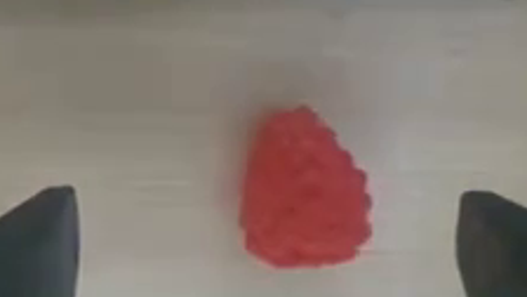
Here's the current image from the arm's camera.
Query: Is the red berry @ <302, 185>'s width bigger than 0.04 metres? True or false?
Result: false
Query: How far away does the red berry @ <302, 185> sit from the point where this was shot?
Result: approximately 13.4 centimetres
